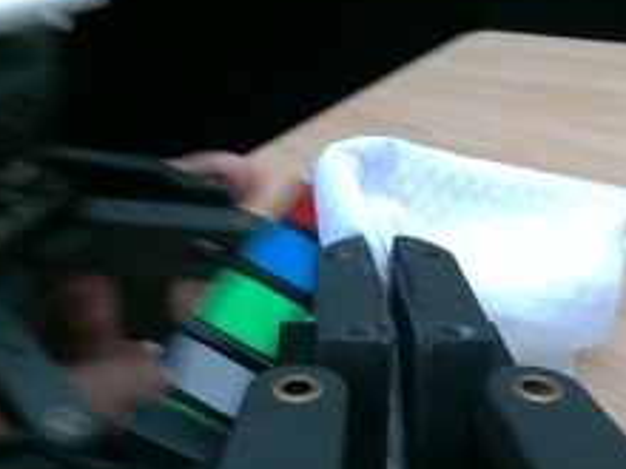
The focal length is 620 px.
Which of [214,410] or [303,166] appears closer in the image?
[214,410]

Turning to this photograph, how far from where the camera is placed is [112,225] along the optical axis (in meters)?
0.165

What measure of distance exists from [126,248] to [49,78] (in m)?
0.048

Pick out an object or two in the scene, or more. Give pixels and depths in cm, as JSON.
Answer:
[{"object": "white cloth", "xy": [496, 245], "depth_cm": 14.8}]

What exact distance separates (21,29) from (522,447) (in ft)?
0.453

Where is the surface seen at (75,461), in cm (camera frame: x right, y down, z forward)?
(-4.4, 4.2, 11.4)

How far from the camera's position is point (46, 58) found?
0.482ft

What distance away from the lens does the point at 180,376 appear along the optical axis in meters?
0.114

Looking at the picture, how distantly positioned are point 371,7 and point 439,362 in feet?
4.144

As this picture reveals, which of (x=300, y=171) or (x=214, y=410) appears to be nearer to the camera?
(x=214, y=410)

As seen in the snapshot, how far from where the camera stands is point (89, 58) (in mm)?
938

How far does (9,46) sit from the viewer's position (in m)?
0.140

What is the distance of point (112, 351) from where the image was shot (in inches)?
7.51

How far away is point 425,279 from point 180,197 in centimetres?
11.2

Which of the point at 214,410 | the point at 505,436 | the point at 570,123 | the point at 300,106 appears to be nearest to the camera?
the point at 505,436

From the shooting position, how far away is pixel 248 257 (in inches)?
4.34

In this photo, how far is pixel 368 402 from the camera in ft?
0.251

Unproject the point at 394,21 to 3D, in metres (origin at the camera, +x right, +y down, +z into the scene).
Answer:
(0.170, -0.443, 1.293)
